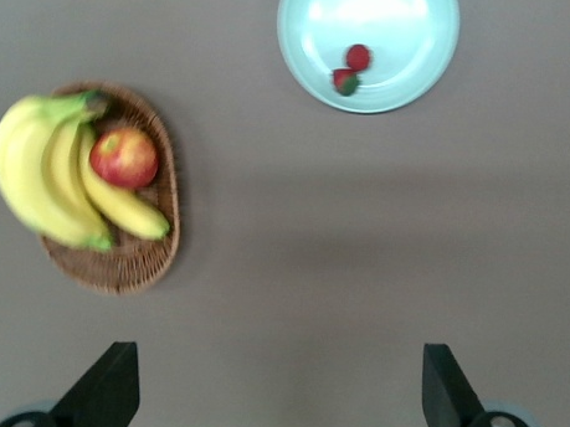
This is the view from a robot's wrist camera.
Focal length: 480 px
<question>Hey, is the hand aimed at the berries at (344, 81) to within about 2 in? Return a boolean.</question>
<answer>false</answer>
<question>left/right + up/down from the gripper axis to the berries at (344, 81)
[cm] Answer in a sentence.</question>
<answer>In the gripper's own frame, pointing the fingers straight at the berries at (344, 81) calls for a shift of 4.6 cm to the right and 13.1 cm up.</answer>
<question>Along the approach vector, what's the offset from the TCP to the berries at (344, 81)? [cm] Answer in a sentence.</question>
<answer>The forward distance from the fingertips along the gripper's axis to the berries at (344, 81) is 40.1 cm.</answer>
